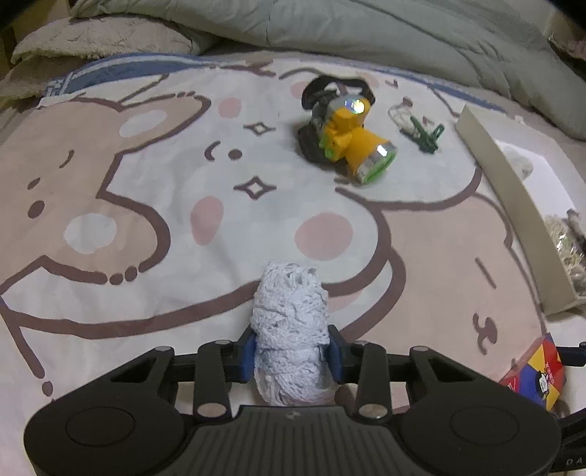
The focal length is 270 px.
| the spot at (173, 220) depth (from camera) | 207 mm. |
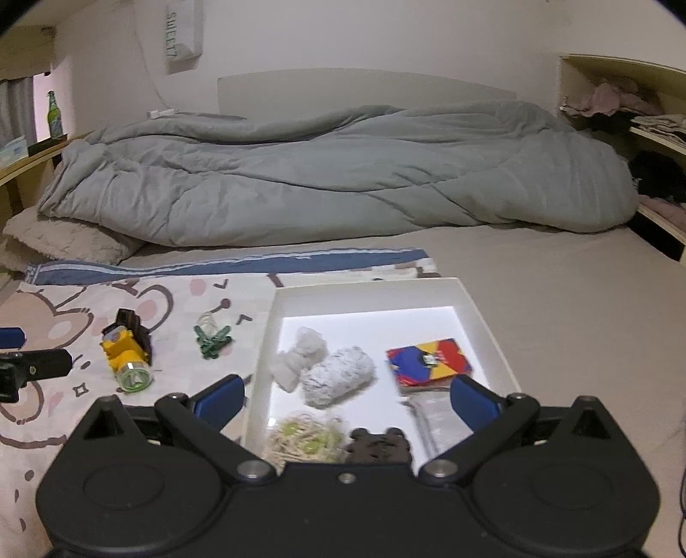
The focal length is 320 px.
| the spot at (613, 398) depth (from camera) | 318 mm. |
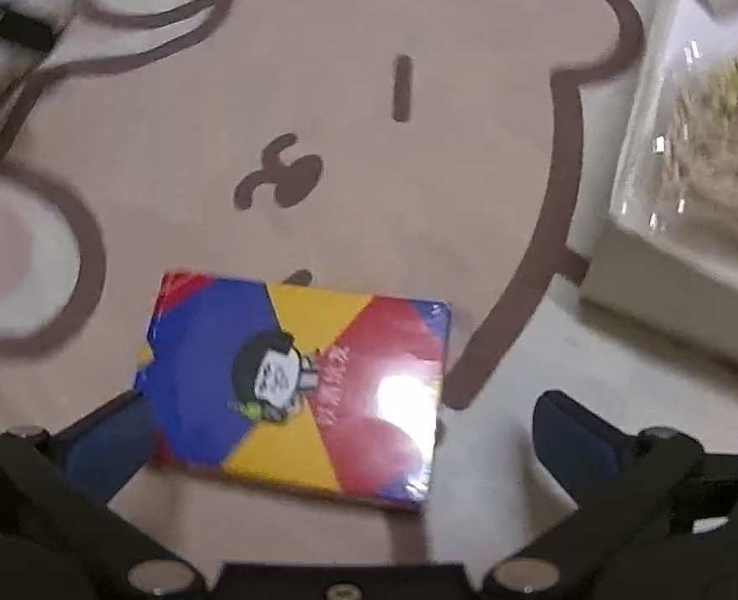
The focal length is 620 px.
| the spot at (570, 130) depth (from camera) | 223 mm. |
